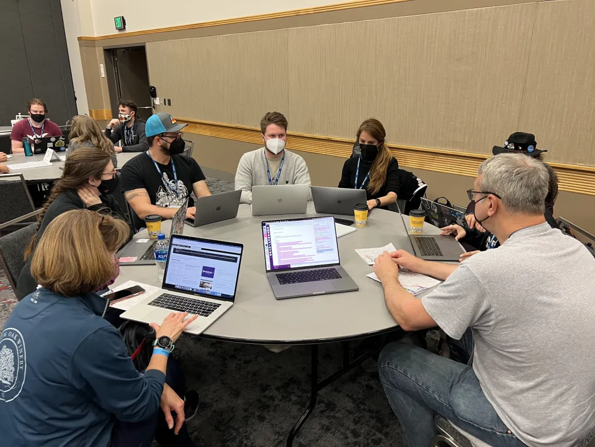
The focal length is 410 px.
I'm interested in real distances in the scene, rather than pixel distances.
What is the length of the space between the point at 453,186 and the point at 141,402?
11.7 feet

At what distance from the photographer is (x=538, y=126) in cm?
345

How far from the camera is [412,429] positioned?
160 centimetres

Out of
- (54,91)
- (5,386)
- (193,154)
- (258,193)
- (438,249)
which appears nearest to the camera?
(5,386)

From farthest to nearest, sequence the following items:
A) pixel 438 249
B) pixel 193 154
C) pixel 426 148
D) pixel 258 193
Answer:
pixel 193 154 → pixel 426 148 → pixel 258 193 → pixel 438 249

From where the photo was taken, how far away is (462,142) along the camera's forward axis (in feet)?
12.9

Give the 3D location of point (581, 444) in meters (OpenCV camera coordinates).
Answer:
(0.92, 0.72, 1.34)

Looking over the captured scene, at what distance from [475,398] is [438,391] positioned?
0.43 ft

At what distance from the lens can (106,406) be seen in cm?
121

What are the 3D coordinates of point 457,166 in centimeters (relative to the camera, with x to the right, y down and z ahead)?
(156, -56, 400)

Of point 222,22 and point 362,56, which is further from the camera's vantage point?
point 222,22

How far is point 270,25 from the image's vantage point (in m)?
5.25

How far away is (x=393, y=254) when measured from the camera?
196 cm

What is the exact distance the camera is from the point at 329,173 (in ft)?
16.9

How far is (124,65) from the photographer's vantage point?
8695mm

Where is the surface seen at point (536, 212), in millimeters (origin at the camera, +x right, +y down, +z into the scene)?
(815, -38, 1401)

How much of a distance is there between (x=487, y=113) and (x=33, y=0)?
8985mm

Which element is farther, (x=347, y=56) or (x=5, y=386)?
(x=347, y=56)

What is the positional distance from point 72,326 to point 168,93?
6.80 meters

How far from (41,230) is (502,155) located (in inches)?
82.8

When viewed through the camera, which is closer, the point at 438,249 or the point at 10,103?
the point at 438,249

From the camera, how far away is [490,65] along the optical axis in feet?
11.8

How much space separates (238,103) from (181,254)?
4.70m
